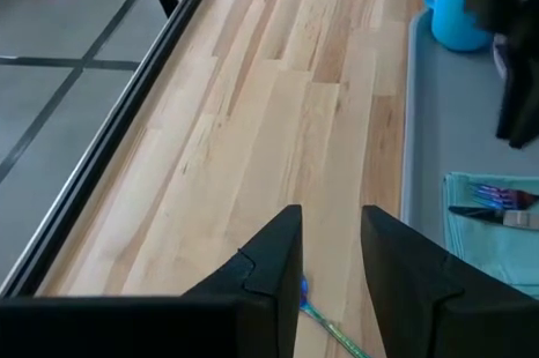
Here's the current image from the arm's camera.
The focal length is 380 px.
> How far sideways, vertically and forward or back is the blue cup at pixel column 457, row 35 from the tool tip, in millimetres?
right: 184mm, up: 44mm, forward: 401mm
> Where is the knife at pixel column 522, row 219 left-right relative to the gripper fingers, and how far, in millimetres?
right: 196mm
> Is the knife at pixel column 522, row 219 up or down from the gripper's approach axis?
down
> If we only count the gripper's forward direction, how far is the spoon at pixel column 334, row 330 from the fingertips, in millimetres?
156mm
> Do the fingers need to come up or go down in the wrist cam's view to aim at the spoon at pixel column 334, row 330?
down
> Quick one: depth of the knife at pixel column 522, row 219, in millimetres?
349mm
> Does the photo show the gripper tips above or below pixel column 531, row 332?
above
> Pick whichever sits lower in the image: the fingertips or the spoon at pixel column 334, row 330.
the spoon at pixel column 334, row 330
